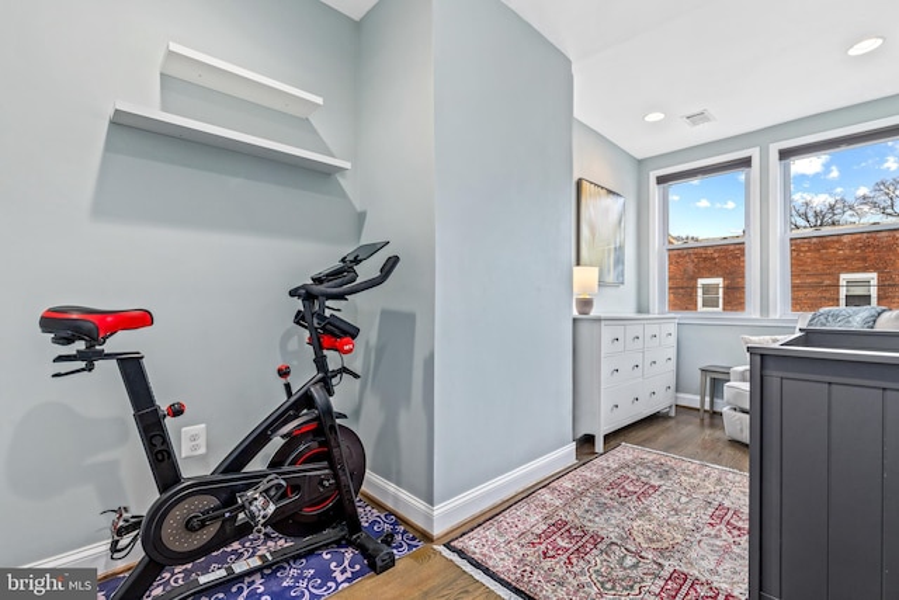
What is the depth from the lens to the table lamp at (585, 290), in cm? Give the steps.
Opposite edges: (585, 265), (585, 315)
Real size across the view ~ 38.7 cm
Size in the image = 315 - 265 = 50 px
Focal length ~ 420 px
Depth = focal length * real size / size in the image = 420 * 38.7 / 50 = 325.1 cm
